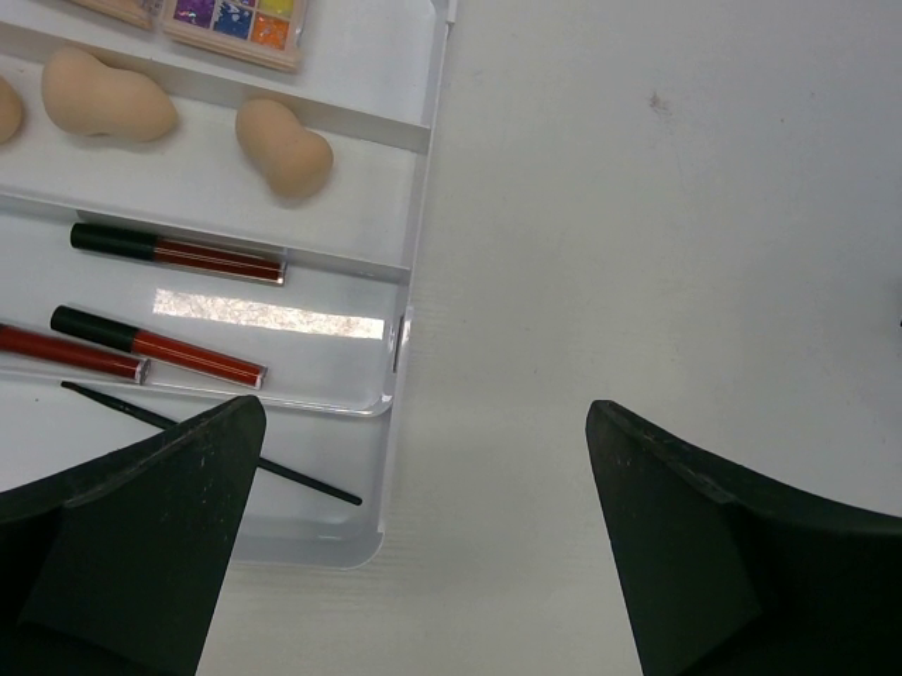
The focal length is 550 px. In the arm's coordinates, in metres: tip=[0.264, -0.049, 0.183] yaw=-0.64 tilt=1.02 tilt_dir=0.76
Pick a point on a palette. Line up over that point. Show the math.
Palette: pixel (234, 26)
Spot straight below the gripper: (353, 408)
Error right in the image ~ -0.071 m
Error up in the image ~ 0.199 m
Image right, in the arm's axes = (cos(yaw), sin(yaw)) = (cos(-0.64), sin(-0.64)) = (0.802, -0.597)
Image up, in the arm's axes = (-sin(yaw), cos(yaw)) = (0.597, 0.802)
Move = error right * image right + error up * image up = -0.071 * (0.802, -0.597) + 0.199 * (0.597, 0.802) = (0.062, 0.202) m
New position = tip + move = (0.264, -0.049) + (0.062, 0.202) = (0.326, 0.153) m
Distance to move = sqrt(0.062**2 + 0.202**2) = 0.211 m
Lined up before moving (within 0.02 m)? 0.211 >= 0.02, so no
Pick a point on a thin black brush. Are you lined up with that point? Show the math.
Thin black brush: pixel (310, 482)
Spot straight below the gripper: (353, 408)
Error right in the image ~ -0.022 m
Error up in the image ~ -0.040 m
Image right, in the arm's axes = (cos(yaw), sin(yaw)) = (cos(-0.64), sin(-0.64)) = (0.802, -0.597)
Image up, in the arm's axes = (-sin(yaw), cos(yaw)) = (0.597, 0.802)
Move = error right * image right + error up * image up = -0.022 * (0.802, -0.597) + (-0.040) * (0.597, 0.802) = (-0.042, -0.019) m
New position = tip + move = (0.264, -0.049) + (-0.042, -0.019) = (0.222, -0.068) m
Distance to move = sqrt((-0.042)**2 + (-0.019)**2) = 0.046 m
Lined up (within 0.02 m)? 0.046 >= 0.02, so no
